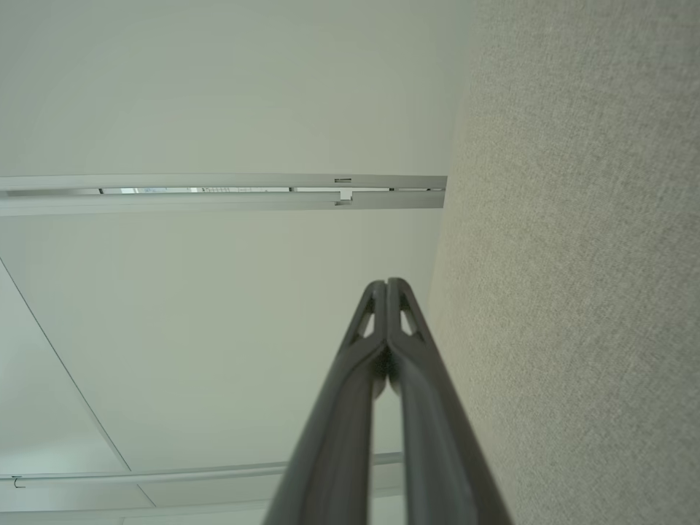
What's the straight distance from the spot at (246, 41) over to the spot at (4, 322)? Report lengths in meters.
approx. 0.827 meters
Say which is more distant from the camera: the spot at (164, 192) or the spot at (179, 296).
the spot at (179, 296)
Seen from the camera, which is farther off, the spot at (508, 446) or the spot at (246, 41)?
the spot at (246, 41)
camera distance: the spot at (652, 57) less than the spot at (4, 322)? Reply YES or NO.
YES
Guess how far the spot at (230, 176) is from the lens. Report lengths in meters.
approx. 0.718 meters
